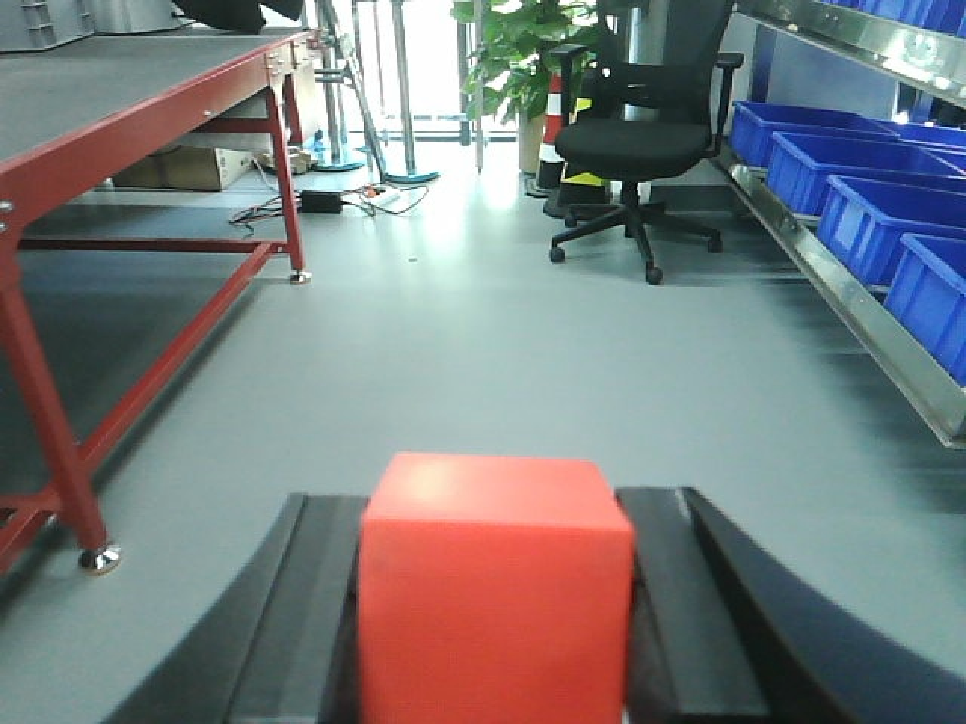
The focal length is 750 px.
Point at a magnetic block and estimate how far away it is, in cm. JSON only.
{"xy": [498, 558], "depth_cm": 8.6}
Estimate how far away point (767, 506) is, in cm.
157.4
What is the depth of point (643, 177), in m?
2.37
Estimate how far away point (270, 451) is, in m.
1.75
